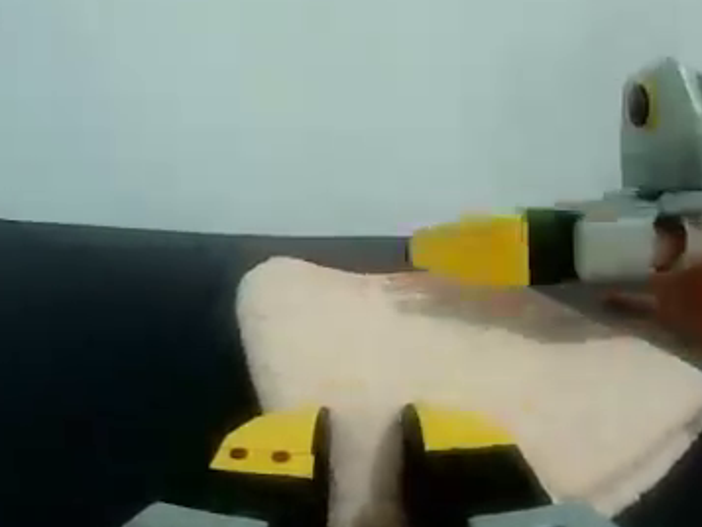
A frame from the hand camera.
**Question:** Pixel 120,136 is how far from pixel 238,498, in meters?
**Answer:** roughly 0.426 m

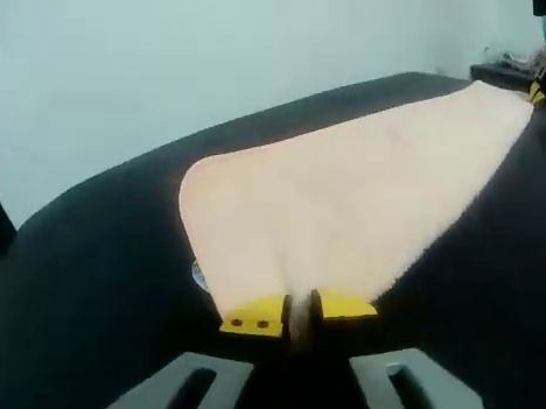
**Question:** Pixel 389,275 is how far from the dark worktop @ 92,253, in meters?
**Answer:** roughly 0.242 m

